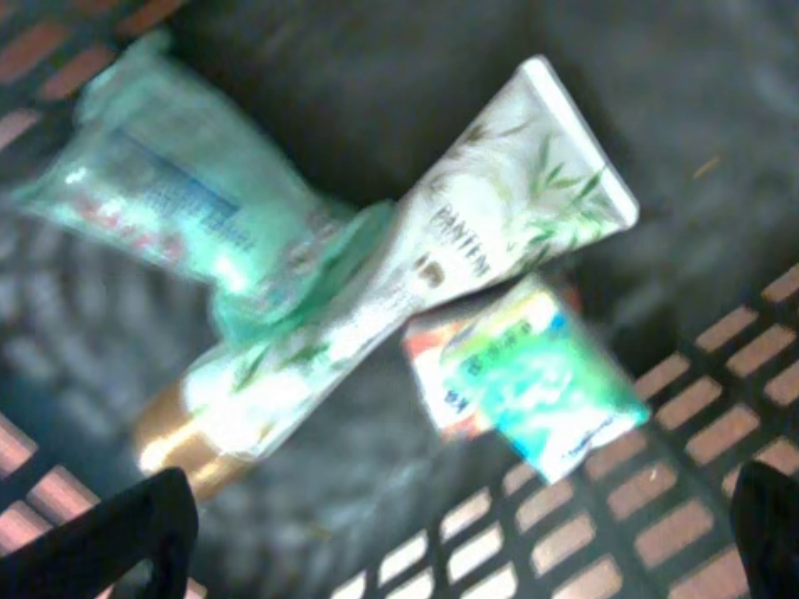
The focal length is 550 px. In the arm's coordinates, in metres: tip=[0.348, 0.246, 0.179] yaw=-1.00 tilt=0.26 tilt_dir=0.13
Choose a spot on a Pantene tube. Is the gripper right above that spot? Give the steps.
Pantene tube: at (523, 196)
Spot straight below the gripper: (428, 311)
Error right in the picture ≈ 0.034 m
Error up in the picture ≈ 0.048 m
Picture right, in the arm's axes = (cos(yaw), sin(yaw)) = (cos(-1.00), sin(-1.00)) = (0.540, -0.841)
Picture up, in the arm's axes = (-sin(yaw), cos(yaw)) = (0.841, 0.540)
Move = error right × picture right + error up × picture up = 0.034 × (0.540, -0.841) + 0.048 × (0.841, 0.540) = (0.059, -0.003) m
New position = tip + move = (0.348, 0.246) + (0.059, -0.003) = (0.407, 0.243) m
Length of the move = √(0.059² + (-0.003)²) = 0.059 m
Lined up (within 0.02 m)? 0.059 ≥ 0.02, so no
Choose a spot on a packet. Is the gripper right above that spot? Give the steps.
Packet: at (169, 182)
Spot straight below the gripper: (428, 311)
Error right in the picture ≈ -0.091 m
Error up in the picture ≈ 0.053 m
Picture right, in the arm's axes = (cos(yaw), sin(yaw)) = (cos(-1.00), sin(-1.00)) = (0.540, -0.841)
Picture up, in the arm's axes = (-sin(yaw), cos(yaw)) = (0.841, 0.540)
Move = error right × picture right + error up × picture up = -0.091 × (0.540, -0.841) + 0.053 × (0.841, 0.540) = (-0.005, 0.105) m
New position = tip + move = (0.348, 0.246) + (-0.005, 0.105) = (0.343, 0.351) m
Length of the move = √((-0.005)² + 0.105²) = 0.105 m
Lined up (within 0.02 m)? 0.105 ≥ 0.02, so no
